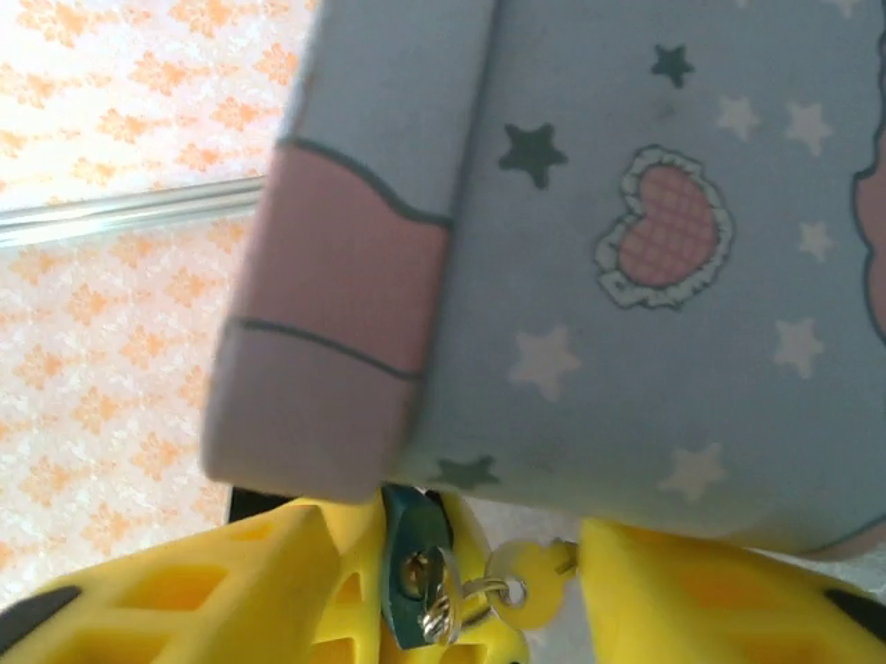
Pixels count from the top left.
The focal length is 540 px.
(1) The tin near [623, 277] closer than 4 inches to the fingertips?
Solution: yes
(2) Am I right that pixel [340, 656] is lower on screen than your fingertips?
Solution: yes
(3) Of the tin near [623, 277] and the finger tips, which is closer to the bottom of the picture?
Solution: the finger tips
